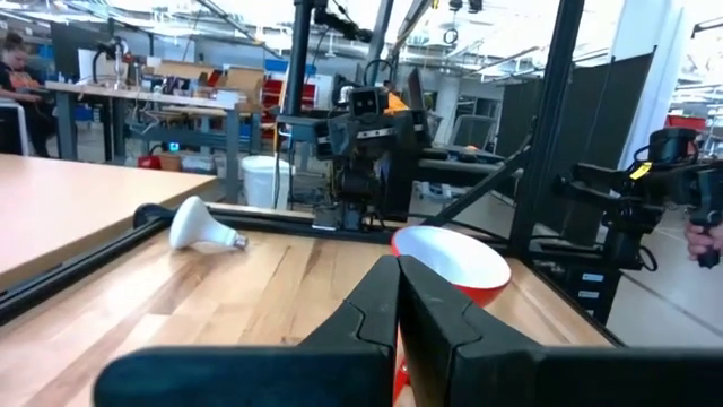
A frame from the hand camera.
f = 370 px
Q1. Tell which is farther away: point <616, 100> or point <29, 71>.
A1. point <29, 71>

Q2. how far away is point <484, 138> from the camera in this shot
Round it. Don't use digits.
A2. three hundred nine centimetres

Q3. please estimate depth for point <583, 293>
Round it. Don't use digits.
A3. eighty-one centimetres

